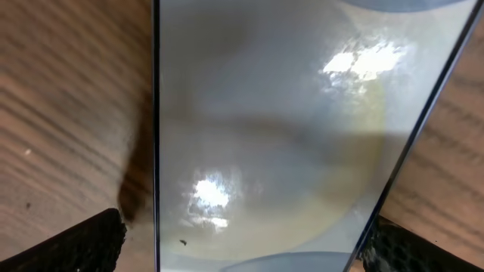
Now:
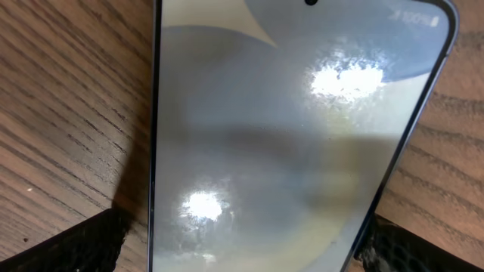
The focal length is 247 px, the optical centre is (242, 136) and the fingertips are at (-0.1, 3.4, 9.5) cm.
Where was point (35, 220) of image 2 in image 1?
[37, 185]
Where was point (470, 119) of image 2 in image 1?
out of view
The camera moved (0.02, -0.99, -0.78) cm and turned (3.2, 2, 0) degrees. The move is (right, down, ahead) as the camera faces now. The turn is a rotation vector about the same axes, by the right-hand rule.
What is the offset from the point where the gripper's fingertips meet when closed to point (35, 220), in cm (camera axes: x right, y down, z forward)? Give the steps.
Same point in image 1: (37, 185)
Lens distortion: small
With the camera's turn undone = (37, 185) rotated by (-3.2, -2, 0) degrees = (19, 201)
Shift in y = 201 − 220 = -19 px
Pixels from centre = 201 − 136 = 65 px
Depth = (focal length × move down − pixels from centre × move ahead) / shift = (247 × (-0.99) − 65 × (-0.78)) / (-19) = (-244.53 − (-50.7)) / (-19) = -193.83 / (-19) = 10.2 cm
Right of the camera ≈ -8.7 cm
Down from the camera ≈ 3.5 cm
From the fingertips = (right, down, depth) − fingertips = (-8.7, 3.5, 10.2) − (-0.1, 3.4, 9.5) = (-8.6, 0.1, 0.7) cm
Is that point where the fingertips would close? no
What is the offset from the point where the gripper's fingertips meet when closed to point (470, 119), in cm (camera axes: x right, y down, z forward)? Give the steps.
Same point in image 1: out of view, so can't triangulate
Depth ≈ 8.0 cm
Right of the camera = (x − centre x) × depth / focal length = (470 − 242) × 8.0 / 247 = 7.4 cm
Down from the camera = (y − centre y) × depth / focal length = (119 − 136) × 8.0 / 247 = -0.6 cm
From the fingertips = (right, down, depth) − fingertips = (7.4, -0.6, 8.0) − (-0.1, 3.4, 9.5) = (7.5, -4.0, -1.5) cm
Is that point where the fingertips would close? no
